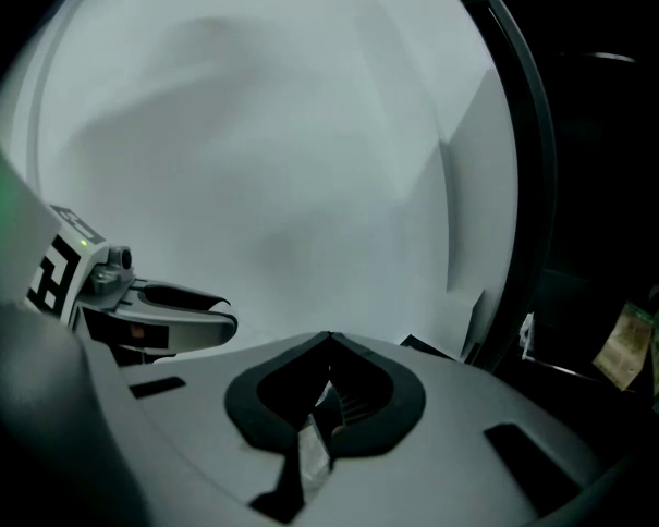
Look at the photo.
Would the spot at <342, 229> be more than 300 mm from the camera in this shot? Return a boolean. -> true
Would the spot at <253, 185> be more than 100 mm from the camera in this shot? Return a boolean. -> true
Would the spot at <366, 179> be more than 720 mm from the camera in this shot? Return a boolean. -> false
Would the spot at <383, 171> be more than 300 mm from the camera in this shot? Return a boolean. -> true
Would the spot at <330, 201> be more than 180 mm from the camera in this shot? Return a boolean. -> true
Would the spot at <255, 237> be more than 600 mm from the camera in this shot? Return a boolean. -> false
